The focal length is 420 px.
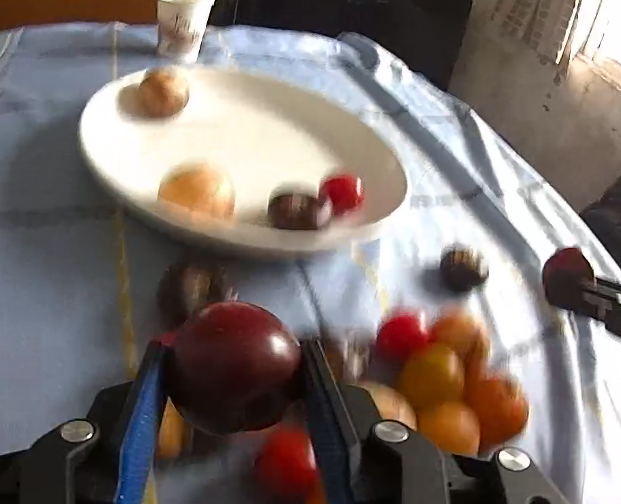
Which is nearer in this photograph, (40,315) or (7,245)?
(40,315)

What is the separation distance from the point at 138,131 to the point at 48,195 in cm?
10.0

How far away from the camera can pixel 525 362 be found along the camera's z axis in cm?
27.1

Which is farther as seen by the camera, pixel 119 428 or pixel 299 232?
pixel 299 232

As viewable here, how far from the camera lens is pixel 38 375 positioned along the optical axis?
16.0 centimetres

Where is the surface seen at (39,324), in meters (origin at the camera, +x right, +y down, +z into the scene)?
(-0.136, 0.038, 0.179)

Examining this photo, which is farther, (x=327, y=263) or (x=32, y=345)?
(x=327, y=263)

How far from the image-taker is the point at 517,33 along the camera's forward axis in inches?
52.40

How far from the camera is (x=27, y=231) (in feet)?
0.71

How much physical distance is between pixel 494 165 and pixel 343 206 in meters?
0.29

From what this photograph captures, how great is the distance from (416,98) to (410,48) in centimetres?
106.6

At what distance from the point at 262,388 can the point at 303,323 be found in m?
0.13

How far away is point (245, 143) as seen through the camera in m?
0.35

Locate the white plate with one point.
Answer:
(375, 217)

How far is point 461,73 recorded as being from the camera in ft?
5.42

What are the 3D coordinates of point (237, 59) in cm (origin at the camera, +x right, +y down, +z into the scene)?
(-9.1, -26.3, 52.3)

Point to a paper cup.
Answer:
[185, 23]

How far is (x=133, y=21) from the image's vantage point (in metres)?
1.07

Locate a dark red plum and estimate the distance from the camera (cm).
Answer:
(236, 377), 10.3 cm

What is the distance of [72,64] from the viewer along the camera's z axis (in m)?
0.40
